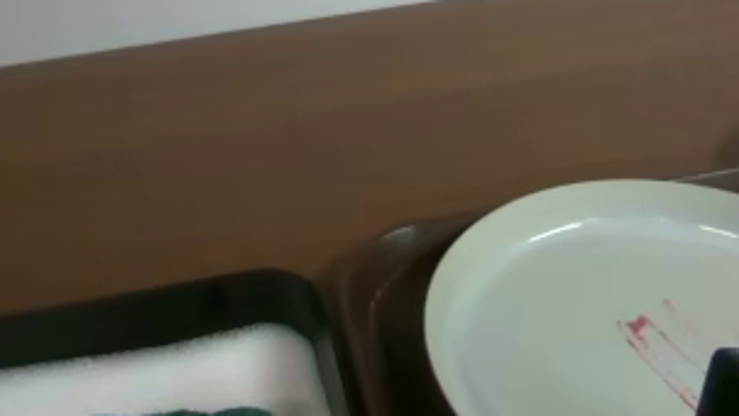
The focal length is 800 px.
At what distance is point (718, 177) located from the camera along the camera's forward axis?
16.46 inches

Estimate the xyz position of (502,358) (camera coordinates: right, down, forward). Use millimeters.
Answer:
(52, 58, 327)

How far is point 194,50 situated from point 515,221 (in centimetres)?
32.0

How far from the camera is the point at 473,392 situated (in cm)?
31.0

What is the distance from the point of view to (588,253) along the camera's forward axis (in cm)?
37.3

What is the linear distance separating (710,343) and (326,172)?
0.211 metres

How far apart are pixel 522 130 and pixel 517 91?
0.162 ft

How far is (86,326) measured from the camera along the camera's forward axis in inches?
12.65

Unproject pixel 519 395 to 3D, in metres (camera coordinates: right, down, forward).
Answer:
(0.056, 0.069, 0.312)

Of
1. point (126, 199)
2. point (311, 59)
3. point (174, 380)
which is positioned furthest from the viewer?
point (311, 59)

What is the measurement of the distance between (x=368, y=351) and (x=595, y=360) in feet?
0.290

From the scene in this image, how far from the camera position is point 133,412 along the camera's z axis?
0.963 feet

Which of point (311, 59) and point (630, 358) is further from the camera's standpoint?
point (311, 59)

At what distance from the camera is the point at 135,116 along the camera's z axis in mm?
513

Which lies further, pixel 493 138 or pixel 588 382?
pixel 493 138

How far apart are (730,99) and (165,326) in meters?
0.363

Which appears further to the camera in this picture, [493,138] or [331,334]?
[493,138]

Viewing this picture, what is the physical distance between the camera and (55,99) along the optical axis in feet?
1.768

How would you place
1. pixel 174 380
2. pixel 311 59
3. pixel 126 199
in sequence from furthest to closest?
pixel 311 59 → pixel 126 199 → pixel 174 380

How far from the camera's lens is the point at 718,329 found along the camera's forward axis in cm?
33.5

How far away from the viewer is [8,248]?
0.404m

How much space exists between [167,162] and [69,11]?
19.5 cm

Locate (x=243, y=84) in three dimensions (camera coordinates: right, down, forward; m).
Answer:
(-0.088, -0.086, 0.541)
